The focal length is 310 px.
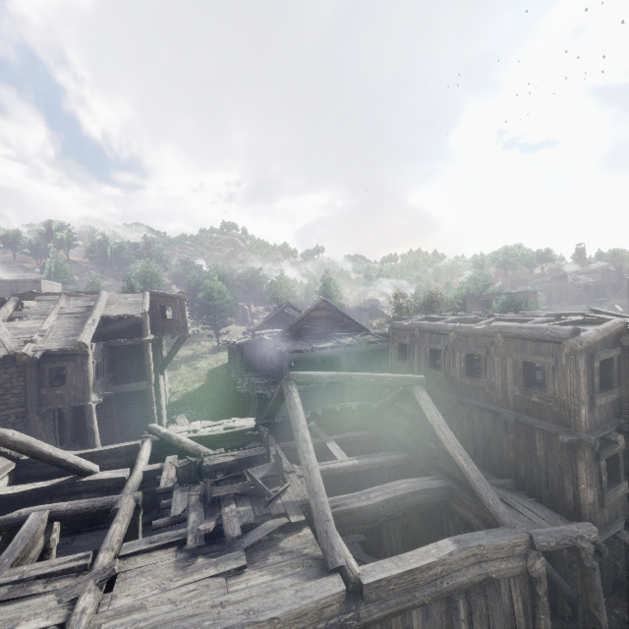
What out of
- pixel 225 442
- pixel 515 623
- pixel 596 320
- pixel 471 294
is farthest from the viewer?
pixel 471 294

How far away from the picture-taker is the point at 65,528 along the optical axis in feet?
39.9

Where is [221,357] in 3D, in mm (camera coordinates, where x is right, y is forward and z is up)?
(-10853, 36750, -4996)

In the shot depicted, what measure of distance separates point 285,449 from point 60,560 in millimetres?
6975

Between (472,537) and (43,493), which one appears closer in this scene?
(472,537)

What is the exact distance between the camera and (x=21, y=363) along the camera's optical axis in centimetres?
1513

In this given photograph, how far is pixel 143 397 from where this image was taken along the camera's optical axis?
21.2 m

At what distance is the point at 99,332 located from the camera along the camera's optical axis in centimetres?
1830

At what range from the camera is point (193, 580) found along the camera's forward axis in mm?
6285

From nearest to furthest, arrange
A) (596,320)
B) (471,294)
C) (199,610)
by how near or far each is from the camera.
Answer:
(199,610)
(596,320)
(471,294)

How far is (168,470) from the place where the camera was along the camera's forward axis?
10.2 m

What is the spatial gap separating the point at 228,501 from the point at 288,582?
2.85 metres

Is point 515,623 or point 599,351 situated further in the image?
point 599,351

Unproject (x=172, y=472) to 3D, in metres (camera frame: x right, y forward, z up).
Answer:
(-4.54, 10.05, -5.04)

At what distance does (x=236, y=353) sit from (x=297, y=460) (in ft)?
54.9

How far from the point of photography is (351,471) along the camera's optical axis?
35.4 ft

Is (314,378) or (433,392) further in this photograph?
(433,392)

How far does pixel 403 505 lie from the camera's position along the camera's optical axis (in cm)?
897

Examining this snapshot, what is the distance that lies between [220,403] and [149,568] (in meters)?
19.5

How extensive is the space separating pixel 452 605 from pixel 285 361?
16.6m

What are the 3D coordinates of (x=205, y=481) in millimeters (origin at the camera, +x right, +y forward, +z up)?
(-2932, 8492, -4498)

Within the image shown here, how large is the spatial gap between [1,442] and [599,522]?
16.8 m

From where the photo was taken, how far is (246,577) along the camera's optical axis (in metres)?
6.41
